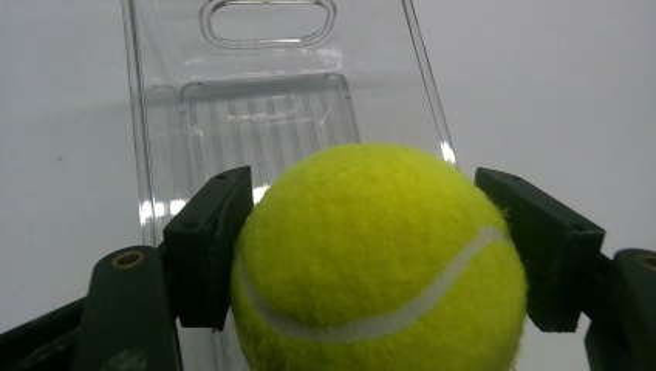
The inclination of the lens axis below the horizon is 74°.
